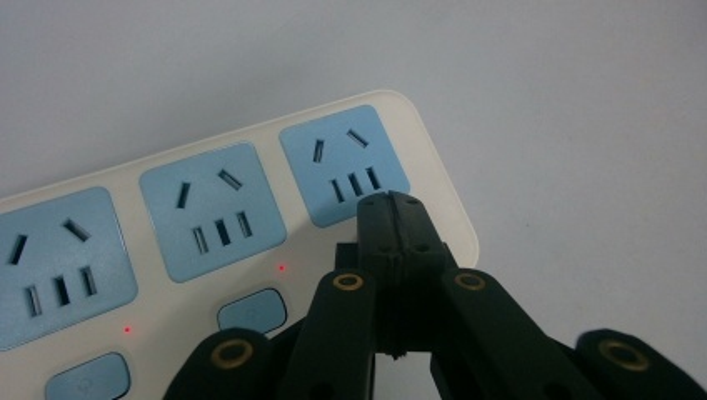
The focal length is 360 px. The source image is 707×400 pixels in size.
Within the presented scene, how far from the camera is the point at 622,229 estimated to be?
6.53 inches

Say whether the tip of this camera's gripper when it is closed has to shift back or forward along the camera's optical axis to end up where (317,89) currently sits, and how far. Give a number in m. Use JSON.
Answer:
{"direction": "forward", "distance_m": 0.042}

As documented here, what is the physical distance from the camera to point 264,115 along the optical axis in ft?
0.49

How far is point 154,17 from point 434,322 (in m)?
0.16

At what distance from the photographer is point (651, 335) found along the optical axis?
15.5cm

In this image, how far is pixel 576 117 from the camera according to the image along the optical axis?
0.580ft

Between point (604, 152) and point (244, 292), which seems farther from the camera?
point (604, 152)

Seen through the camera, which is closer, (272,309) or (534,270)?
(272,309)

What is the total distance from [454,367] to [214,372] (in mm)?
43

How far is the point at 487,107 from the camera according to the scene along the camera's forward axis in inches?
6.66

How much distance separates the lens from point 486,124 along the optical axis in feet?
0.55

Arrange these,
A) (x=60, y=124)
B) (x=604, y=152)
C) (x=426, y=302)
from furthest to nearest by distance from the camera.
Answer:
(x=604, y=152)
(x=60, y=124)
(x=426, y=302)

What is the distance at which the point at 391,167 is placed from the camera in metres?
0.12

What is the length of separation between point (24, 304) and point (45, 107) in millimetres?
81

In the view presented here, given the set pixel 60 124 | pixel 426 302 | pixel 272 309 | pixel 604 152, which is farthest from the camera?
pixel 604 152

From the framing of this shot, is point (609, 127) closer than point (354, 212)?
No

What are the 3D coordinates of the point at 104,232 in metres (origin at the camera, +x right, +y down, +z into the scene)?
(-0.068, 0.009, 0.098)

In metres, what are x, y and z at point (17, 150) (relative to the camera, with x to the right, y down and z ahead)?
(-0.121, -0.018, 0.129)

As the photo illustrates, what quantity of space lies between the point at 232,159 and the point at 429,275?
6.8cm

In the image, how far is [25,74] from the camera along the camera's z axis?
0.14 metres

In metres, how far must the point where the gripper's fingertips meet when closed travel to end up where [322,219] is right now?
0.02

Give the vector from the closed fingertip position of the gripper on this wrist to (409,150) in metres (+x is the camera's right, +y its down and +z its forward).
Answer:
(0.009, -0.024, 0.008)

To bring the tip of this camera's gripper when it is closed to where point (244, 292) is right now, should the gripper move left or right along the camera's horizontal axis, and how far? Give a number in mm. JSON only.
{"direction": "left", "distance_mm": 40}

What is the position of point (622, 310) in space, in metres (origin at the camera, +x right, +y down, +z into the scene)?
(0.117, 0.048, 0.156)

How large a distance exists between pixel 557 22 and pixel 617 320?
0.493 feet

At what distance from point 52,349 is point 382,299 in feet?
0.28

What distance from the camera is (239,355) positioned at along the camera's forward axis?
5.6cm
